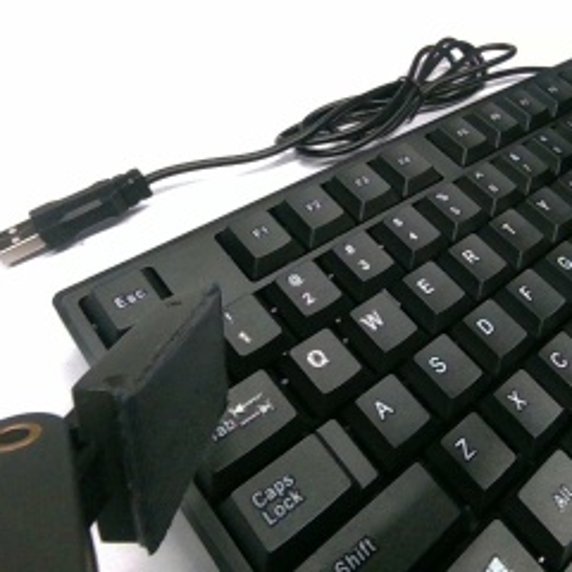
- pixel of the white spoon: Not visible
- the letter keys at (415, 418) depth from viewpoint: 12cm
